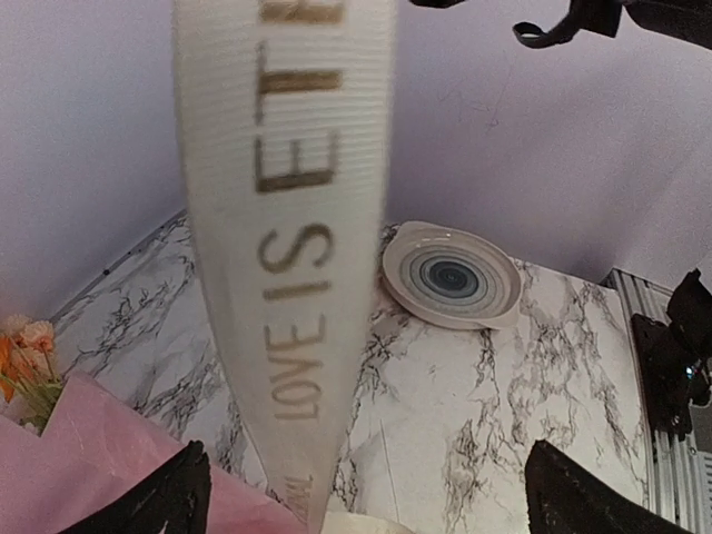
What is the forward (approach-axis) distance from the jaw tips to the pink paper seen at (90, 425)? About 9.5 centimeters.
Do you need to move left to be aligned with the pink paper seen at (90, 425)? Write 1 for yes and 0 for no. 1
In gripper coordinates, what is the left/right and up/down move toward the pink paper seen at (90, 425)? 21.9 centimeters left, 11.8 centimeters down.
